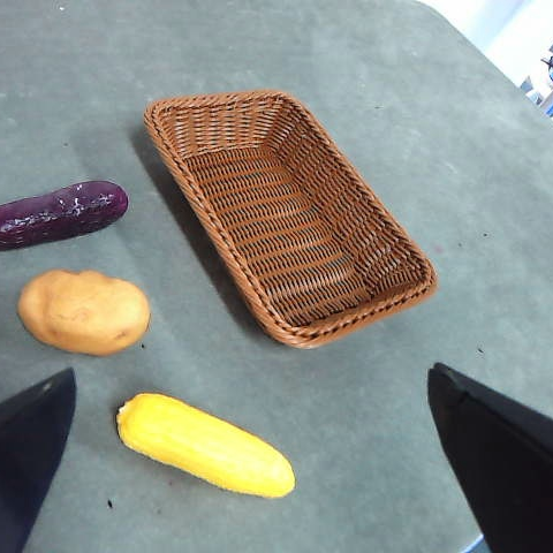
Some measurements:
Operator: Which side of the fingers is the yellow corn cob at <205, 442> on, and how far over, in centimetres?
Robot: left by 3.4 cm
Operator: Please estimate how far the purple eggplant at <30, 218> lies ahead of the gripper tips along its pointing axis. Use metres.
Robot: around 0.310 m
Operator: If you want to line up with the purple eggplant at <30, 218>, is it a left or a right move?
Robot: left
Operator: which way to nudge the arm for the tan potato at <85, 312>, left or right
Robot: left
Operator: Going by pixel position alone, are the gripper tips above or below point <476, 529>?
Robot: above
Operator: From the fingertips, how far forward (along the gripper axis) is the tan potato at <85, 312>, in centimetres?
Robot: around 22.7 cm
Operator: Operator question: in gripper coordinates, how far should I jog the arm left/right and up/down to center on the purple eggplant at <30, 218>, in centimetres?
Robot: left by 18.6 cm, down by 3.5 cm
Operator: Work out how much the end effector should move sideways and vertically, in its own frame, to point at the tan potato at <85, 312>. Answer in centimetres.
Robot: left by 12.1 cm, down by 8.3 cm
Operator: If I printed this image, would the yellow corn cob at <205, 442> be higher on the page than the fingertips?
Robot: no
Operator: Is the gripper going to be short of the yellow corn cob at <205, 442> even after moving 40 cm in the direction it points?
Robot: no
